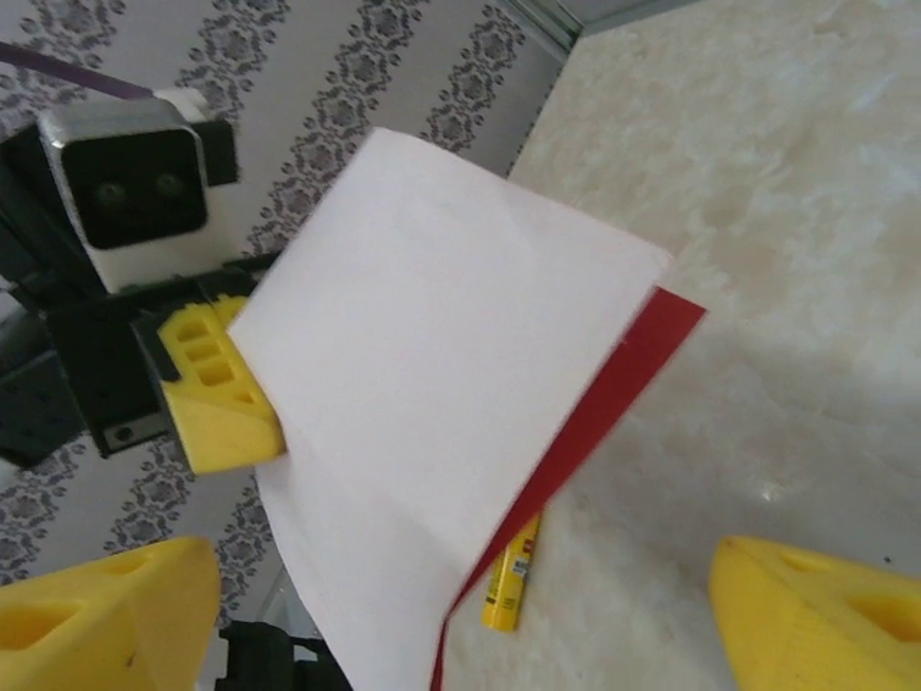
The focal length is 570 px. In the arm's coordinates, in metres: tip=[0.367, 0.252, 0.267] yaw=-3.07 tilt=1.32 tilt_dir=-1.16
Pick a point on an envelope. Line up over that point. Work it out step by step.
Envelope: at (452, 331)
Going straight down, the gripper lands: right of the image
Gap right in the image ≈ -0.001 m
Gap up in the image ≈ 0.052 m
Image right, in the arm's axes = (cos(yaw), sin(yaw)) = (cos(-3.07), sin(-3.07)) = (-0.997, -0.072)
Image up, in the arm's axes = (-sin(yaw), cos(yaw)) = (0.072, -0.997)
Move = gap right × image right + gap up × image up = -0.001 × (-0.997, -0.072) + 0.052 × (0.072, -0.997) = (0.005, -0.052) m
Goal = tip + move = (0.367, 0.252) + (0.005, -0.052) = (0.372, 0.200) m
Length of the move = √(0.005² + (-0.052)²) = 0.052 m
Already lined up (within 0.02 m)? 0.052 ≥ 0.02, so no
